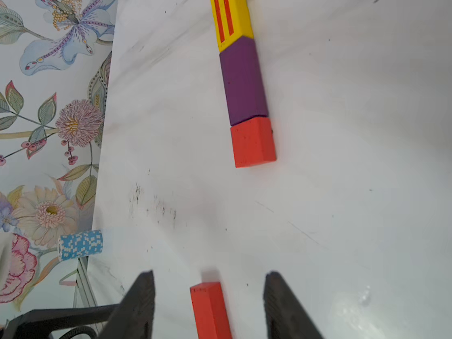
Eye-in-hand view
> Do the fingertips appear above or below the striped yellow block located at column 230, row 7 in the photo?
The fingertips appear below the striped yellow block located at column 230, row 7 in the photo.
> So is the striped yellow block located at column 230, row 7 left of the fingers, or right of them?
In this image, the striped yellow block located at column 230, row 7 sits on the gripper's right.
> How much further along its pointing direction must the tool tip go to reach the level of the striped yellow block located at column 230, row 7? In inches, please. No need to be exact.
The remaining forward travel before the fingers are even with the striped yellow block located at column 230, row 7 is 7 inches.
